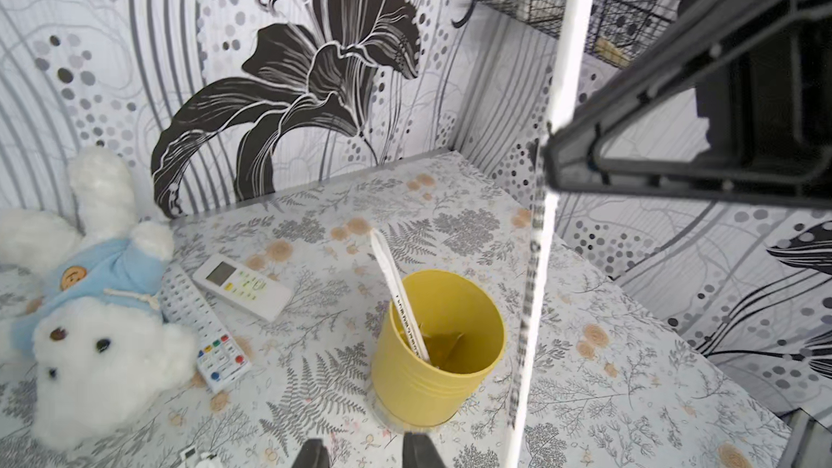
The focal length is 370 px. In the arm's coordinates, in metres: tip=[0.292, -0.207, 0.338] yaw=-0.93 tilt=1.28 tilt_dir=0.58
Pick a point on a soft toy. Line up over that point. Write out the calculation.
Soft toy: at (97, 338)
Going straight down, the gripper lands: below the picture
Gap right in the picture ≈ -0.201 m
Gap up in the picture ≈ 0.156 m
Picture right, in the arm's axes = (cos(yaw), sin(yaw)) = (cos(-0.93), sin(-0.93)) = (0.598, -0.802)
Picture up, in the arm's axes = (-sin(yaw), cos(yaw)) = (0.802, 0.598)
Move = gap right × picture right + gap up × picture up = -0.201 × (0.598, -0.802) + 0.156 × (0.802, 0.598) = (0.005, 0.254) m
Goal = tip + move = (0.292, -0.207) + (0.005, 0.254) = (0.297, 0.047) m
Length of the move = √(0.005² + 0.254²) = 0.254 m
Lined up before the move (within 0.02 m)? 0.254 ≥ 0.02, so no
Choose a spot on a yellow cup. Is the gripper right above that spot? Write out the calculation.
Yellow cup: at (422, 393)
Going straight down, the gripper lands: below the picture
Gap right in the picture ≈ 0.102 m
Gap up in the picture ≈ 0.121 m
Picture right, in the arm's axes = (cos(yaw), sin(yaw)) = (cos(-0.93), sin(-0.93)) = (0.598, -0.802)
Picture up, in the arm's axes = (-sin(yaw), cos(yaw)) = (0.802, 0.598)
Move = gap right × picture right + gap up × picture up = 0.102 × (0.598, -0.802) + 0.121 × (0.802, 0.598) = (0.158, -0.009) m
Goal = tip + move = (0.292, -0.207) + (0.158, -0.009) = (0.450, -0.216) m
Length of the move = √(0.158² + (-0.009)²) = 0.158 m
Lined up (within 0.02 m)? 0.158 ≥ 0.02, so no
